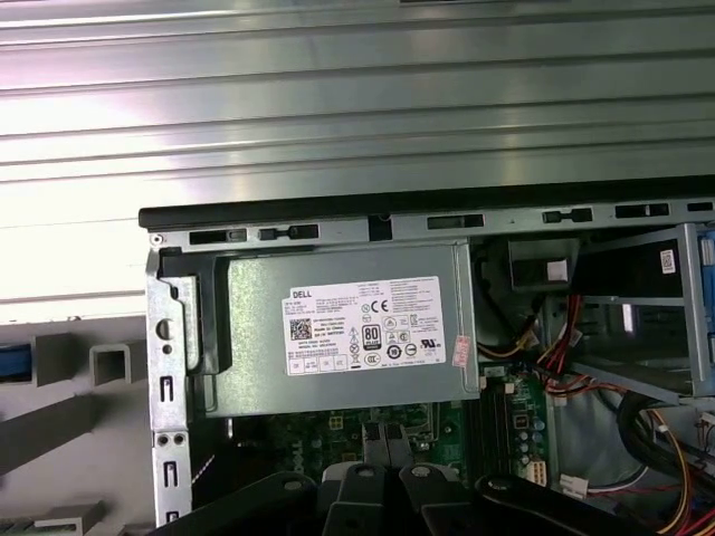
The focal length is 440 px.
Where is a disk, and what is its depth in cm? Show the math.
Position in the image: (12, 362)
Edges: (16, 345), (16, 382)
Apparent size = 382 - 345 = 37 px
True size ~ 2.6 cm
Distance from the camera = focal length * true size / apparent size = 440 * 2.6 / 37 = 30.9 cm
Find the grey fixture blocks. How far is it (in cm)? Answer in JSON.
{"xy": [56, 357], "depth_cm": 34.3}
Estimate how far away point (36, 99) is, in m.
0.377
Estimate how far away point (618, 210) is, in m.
0.212
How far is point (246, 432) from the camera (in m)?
0.331
